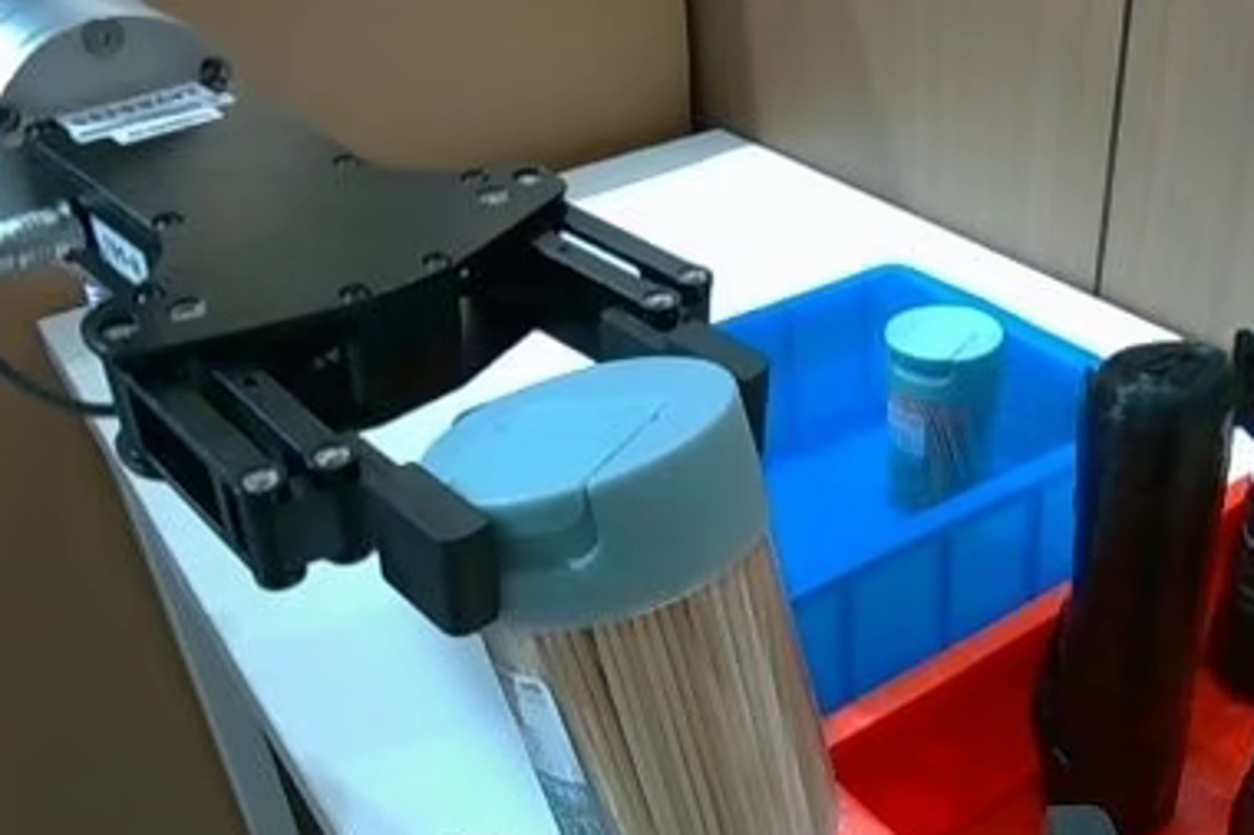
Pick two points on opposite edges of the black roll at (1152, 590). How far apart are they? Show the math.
Real size ≈ 3.6 cm
Edge pixels: (1075, 579), (1202, 598)
Size in pixels = sqrt((1202 - 1075)^2 + (598 - 579)^2) = 128 px
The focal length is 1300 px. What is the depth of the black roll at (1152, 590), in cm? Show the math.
Distance = focal length * real size / size in pixels = 1300 * 3.6 / 128 = 36.6 cm
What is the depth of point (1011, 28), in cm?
72.5
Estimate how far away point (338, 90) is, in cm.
82.9
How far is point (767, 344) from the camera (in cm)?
59.0
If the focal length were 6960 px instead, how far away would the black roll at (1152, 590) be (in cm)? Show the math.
Distance = focal length * real size / size in pixels = 6960 * 3.6 / 128 = 195.8 cm
